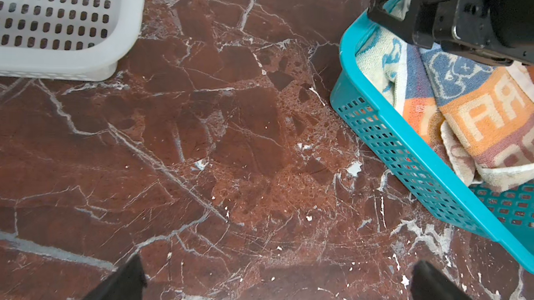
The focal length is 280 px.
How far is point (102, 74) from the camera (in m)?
0.246
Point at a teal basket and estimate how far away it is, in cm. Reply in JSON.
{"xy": [524, 218], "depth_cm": 27.0}
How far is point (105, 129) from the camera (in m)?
0.257
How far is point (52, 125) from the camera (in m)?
0.245
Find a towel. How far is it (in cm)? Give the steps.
Location: (519, 134)
Edges: (473, 157), (531, 81)
Span in pixels = √((531 - 473)² + (157 - 81)²) = 96 px
Physical span ≈ 11.1 cm
Distance from the camera = focal length × physical span / span in pixels = 280 × 11.1 / 96 = 32.4 cm
